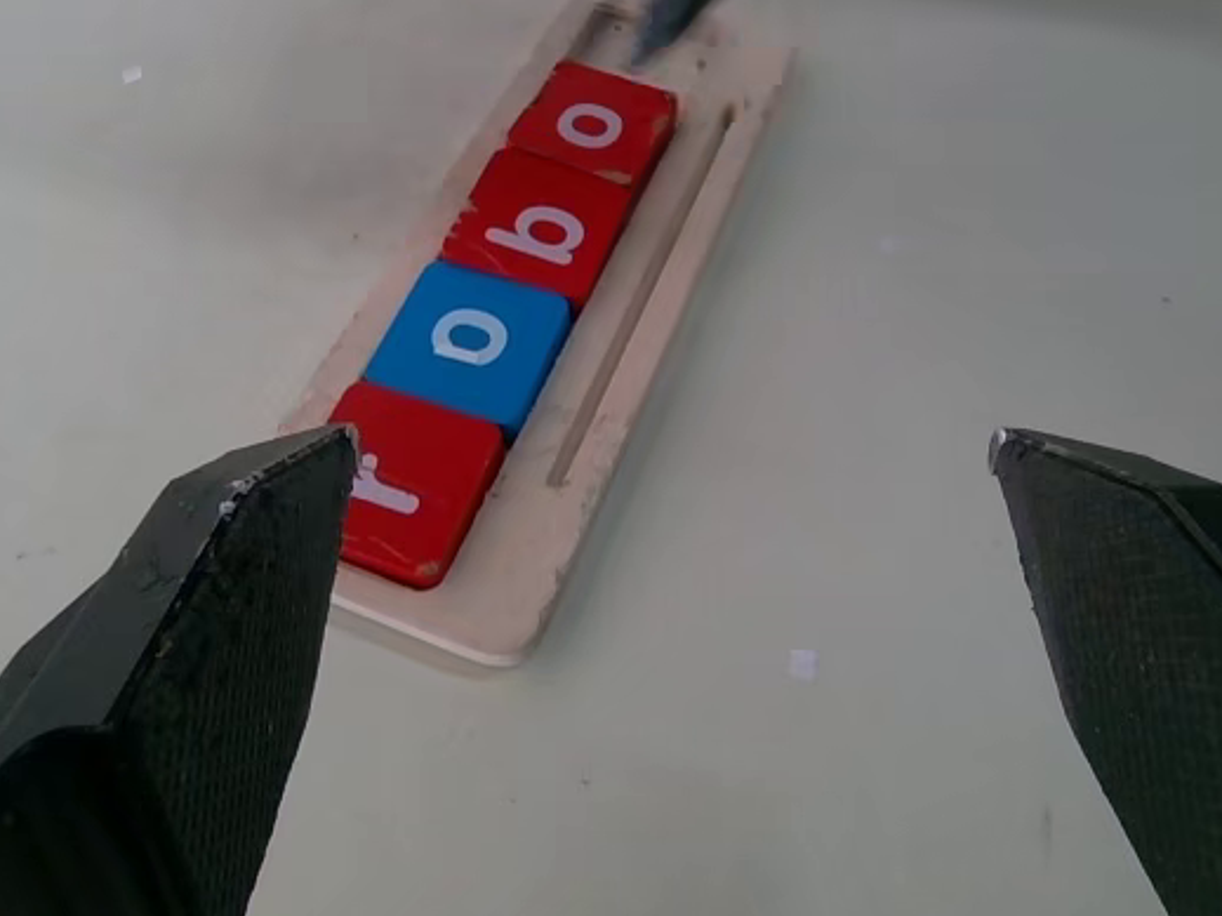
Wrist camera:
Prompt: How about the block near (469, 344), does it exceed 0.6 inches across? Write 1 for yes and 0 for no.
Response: 1

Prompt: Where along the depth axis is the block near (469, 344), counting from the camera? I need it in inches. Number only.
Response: 7.2

